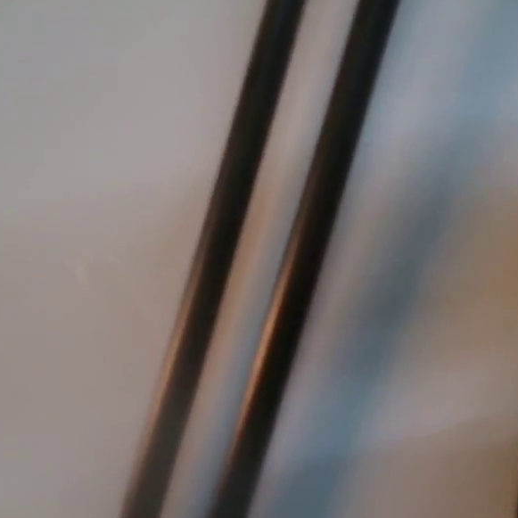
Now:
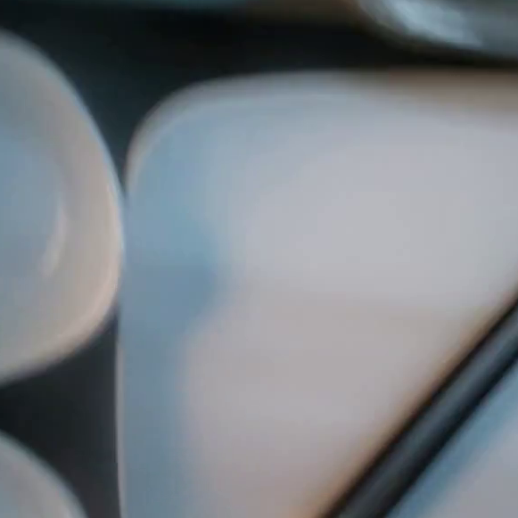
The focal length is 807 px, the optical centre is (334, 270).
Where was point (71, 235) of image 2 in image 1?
out of view
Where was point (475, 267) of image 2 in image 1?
[51, 173]
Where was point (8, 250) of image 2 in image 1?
out of view
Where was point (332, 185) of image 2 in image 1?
out of view
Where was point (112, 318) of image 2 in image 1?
out of view
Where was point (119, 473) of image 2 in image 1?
out of view
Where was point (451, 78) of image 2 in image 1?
out of view
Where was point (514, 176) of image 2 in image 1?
out of view
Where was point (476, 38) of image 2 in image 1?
out of view
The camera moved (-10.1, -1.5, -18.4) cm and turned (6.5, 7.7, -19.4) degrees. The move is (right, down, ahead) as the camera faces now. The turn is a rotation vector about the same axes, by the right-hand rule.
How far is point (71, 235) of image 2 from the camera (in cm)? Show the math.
In image 1: out of view, so can't triangulate
Depth by eye ≈ 30.2 cm
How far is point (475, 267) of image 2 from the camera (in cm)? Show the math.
In image 1: (51, 173)
Lens distortion: small
Corrected for the turn = (51, 173) rotated by (-6.5, -7.7, 19.4) degrees = (-35, 150)
Shift in x = -35 − 475 = -510 px
Pixels from centre = -35 − 334 = -369 px
Depth = (focal length × move right − pixels from centre × move ahead) ÷ shift = (807 × (-10.1) − (-369) × (-18.4)) ÷ (-510) = (-8150.7 − 6789.6) ÷ (-510) = -14940.3 ÷ (-510) = 29.3 cm
